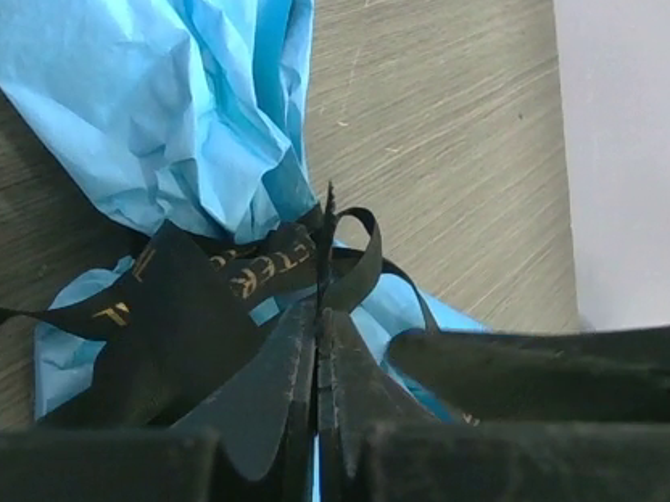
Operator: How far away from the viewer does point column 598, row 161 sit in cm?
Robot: 64.2 centimetres
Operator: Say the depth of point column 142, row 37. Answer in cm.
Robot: 20.3 centimetres
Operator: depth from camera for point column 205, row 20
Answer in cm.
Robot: 21.3 centimetres
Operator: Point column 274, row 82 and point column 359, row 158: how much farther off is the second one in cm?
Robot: 15.9 centimetres
